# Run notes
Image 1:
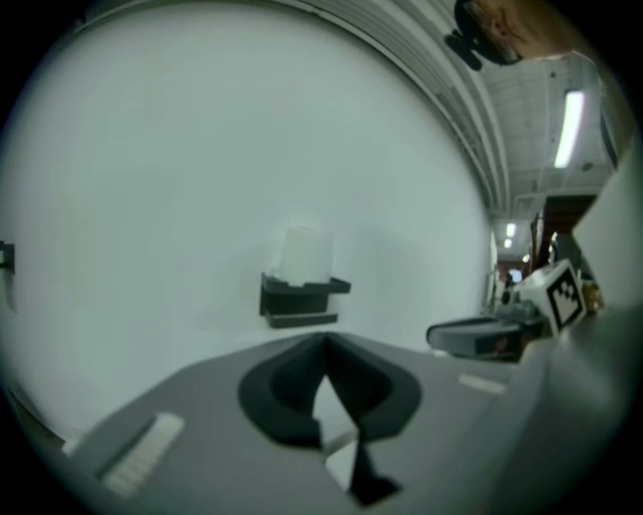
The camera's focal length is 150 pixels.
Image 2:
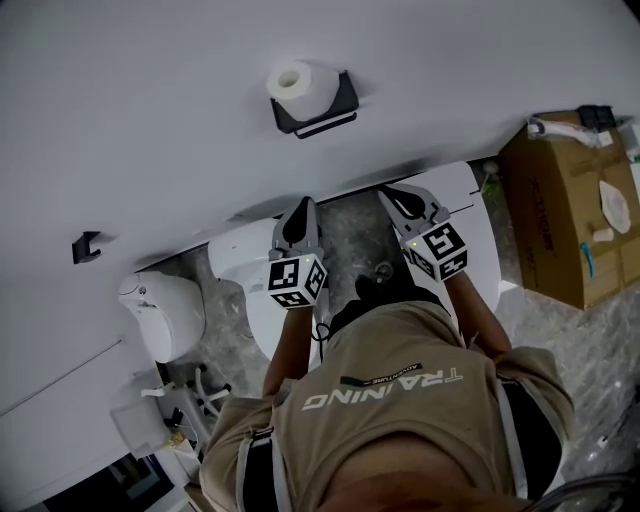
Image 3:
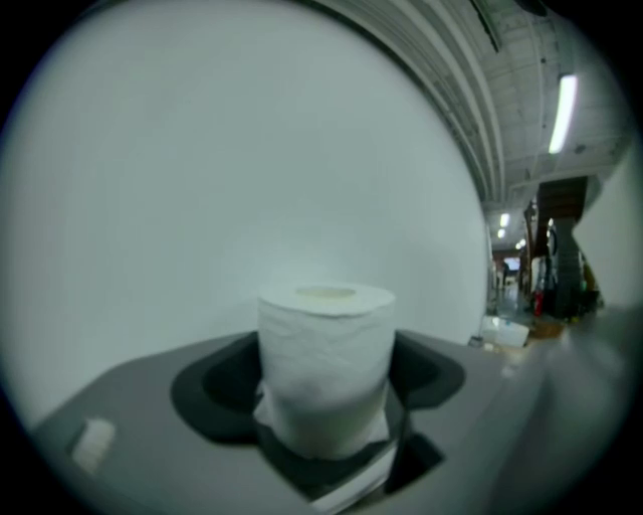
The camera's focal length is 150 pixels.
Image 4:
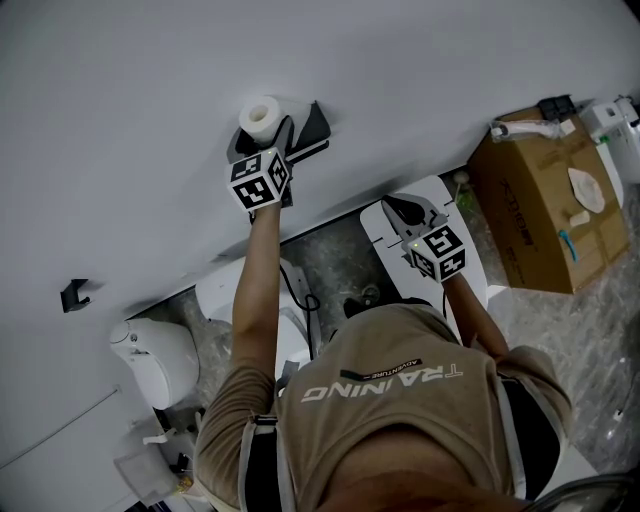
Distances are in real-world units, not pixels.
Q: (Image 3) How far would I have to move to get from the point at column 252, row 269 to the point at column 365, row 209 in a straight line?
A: Around 13.7 cm
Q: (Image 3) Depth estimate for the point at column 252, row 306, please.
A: Around 10.3 cm
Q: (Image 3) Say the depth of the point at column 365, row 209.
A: Around 17.0 cm
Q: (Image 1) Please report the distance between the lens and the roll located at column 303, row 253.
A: Around 26.2 cm
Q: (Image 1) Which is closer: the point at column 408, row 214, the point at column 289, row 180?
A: The point at column 289, row 180
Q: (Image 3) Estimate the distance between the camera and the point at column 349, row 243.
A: Around 15.4 cm
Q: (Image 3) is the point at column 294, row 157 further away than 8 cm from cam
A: Yes
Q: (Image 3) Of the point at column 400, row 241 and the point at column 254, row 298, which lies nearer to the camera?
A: The point at column 254, row 298
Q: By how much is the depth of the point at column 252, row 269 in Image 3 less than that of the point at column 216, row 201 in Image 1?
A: 14.6 cm
